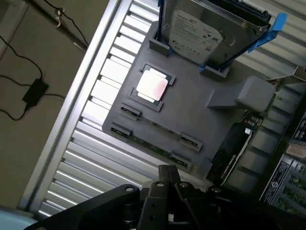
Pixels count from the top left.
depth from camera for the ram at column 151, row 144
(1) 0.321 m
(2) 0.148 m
1
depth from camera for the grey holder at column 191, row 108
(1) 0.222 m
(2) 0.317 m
2
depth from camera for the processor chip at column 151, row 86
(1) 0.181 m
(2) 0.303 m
2
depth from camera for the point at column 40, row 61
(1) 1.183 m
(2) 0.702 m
1
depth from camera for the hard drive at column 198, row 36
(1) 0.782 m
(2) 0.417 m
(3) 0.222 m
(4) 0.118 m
3
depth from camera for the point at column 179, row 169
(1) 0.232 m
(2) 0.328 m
2
